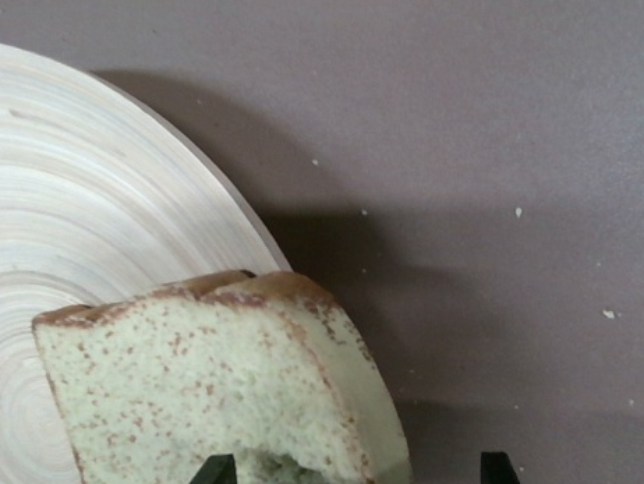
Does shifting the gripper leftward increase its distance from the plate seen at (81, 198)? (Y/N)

N

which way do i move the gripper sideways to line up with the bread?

left

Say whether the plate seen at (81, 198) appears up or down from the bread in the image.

up

